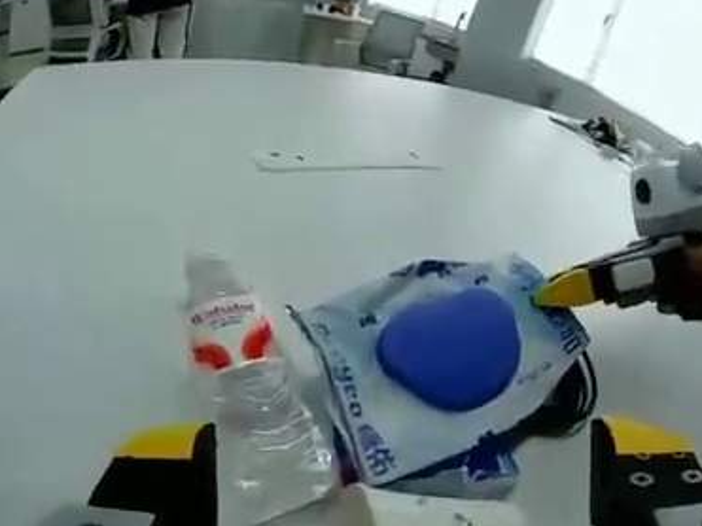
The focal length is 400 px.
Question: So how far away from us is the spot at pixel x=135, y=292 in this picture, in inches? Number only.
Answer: 10.8

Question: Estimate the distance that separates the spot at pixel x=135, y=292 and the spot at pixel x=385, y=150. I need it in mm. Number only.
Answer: 437

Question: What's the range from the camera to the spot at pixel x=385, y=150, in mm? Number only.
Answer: 598

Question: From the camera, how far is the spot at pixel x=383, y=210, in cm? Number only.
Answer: 44.9

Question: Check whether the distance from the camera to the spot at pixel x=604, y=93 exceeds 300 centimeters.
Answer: no

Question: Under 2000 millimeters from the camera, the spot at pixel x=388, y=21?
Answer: no

